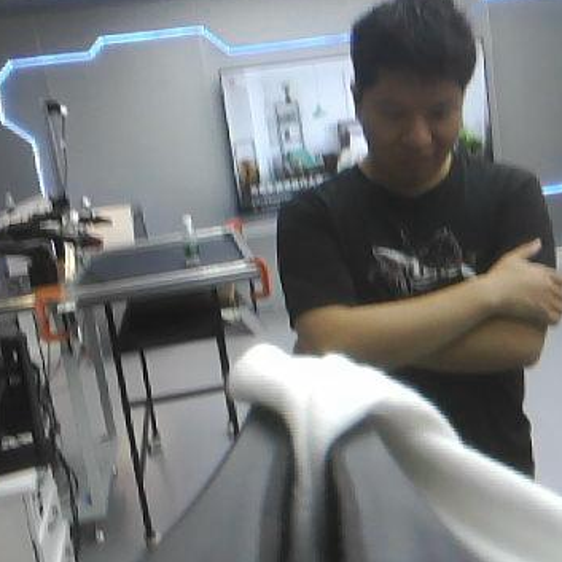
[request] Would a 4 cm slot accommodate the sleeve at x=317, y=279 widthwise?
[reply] no
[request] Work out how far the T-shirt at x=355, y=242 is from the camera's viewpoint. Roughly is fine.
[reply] 105 cm
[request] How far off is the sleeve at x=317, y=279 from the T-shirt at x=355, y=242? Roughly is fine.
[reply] 8 cm
